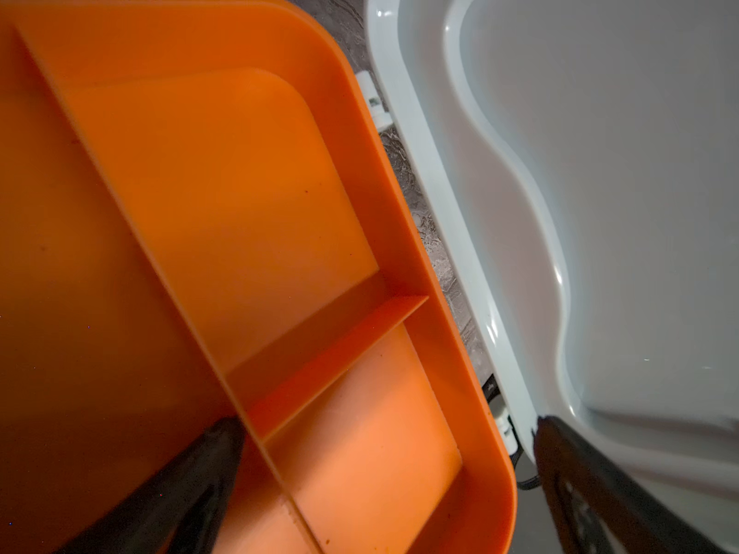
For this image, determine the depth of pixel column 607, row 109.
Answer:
0.091 m
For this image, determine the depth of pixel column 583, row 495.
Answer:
0.075 m
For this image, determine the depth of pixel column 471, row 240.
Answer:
0.144 m
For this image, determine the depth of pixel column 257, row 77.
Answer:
0.110 m
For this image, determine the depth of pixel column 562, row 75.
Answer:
0.095 m
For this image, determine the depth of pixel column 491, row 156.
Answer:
0.120 m
